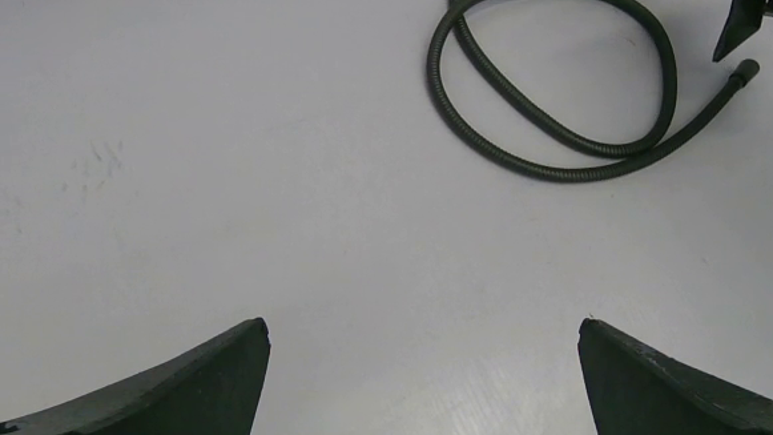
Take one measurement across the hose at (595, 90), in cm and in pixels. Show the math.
Physical size ≈ 28.7 cm
Opposite edges: (433, 38), (706, 127)
Size in pixels = √((706 - 433)² + (127 - 38)²) = 287 px
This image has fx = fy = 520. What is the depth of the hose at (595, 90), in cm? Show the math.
Distance = focal length × physical size / size in pixels = 520 × 28.7 / 287 = 52.0 cm
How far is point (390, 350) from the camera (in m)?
0.416
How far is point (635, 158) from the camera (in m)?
0.496
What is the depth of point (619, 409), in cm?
12.0
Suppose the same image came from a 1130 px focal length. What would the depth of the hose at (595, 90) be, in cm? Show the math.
Distance = focal length × physical size / size in pixels = 1130 × 28.7 / 287 = 113.0 cm
